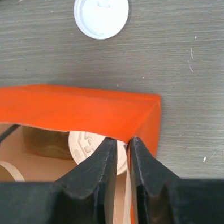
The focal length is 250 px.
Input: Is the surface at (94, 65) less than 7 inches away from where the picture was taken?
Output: Nope
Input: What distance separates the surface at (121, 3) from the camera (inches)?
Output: About 15.5 inches
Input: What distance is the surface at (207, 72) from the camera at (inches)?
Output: About 14.8 inches
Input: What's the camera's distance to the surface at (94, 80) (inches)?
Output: About 16.6 inches
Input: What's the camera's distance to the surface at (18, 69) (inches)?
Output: About 18.0 inches
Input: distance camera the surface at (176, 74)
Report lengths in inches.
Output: About 15.3 inches
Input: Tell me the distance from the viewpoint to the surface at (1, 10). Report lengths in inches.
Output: About 18.1 inches
